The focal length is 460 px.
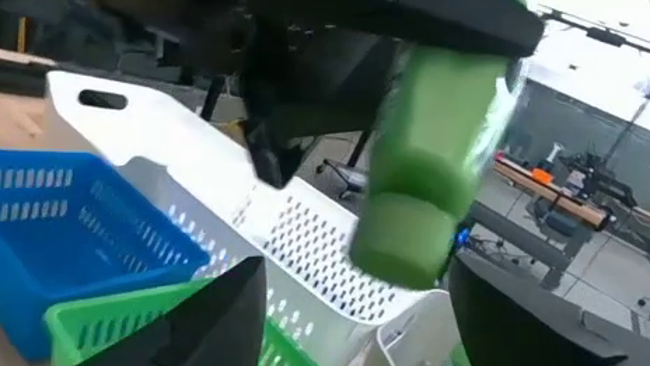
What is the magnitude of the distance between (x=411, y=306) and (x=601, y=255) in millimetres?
4073

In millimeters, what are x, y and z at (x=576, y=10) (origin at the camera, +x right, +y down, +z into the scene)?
(1994, -1368, 3618)

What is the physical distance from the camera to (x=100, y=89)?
0.474 metres

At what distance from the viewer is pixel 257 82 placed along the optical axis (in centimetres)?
16.7

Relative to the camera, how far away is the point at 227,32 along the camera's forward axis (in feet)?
0.493

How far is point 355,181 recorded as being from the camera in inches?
143.20

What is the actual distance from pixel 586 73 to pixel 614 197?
3.344 ft

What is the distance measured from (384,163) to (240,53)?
0.254 feet

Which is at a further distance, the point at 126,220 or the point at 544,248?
the point at 544,248

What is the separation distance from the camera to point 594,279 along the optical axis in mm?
3706

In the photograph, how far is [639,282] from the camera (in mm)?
3590

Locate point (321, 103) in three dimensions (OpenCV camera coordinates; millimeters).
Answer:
(-1, -27, 156)

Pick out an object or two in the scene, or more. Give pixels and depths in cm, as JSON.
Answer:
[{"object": "trays", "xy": [293, 243], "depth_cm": 43.4}]

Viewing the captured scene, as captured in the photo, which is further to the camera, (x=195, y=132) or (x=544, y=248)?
(x=544, y=248)

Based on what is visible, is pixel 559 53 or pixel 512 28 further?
pixel 559 53

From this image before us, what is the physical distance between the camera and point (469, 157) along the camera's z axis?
0.106m

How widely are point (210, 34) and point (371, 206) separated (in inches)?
3.26

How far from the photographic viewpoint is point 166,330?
67 millimetres
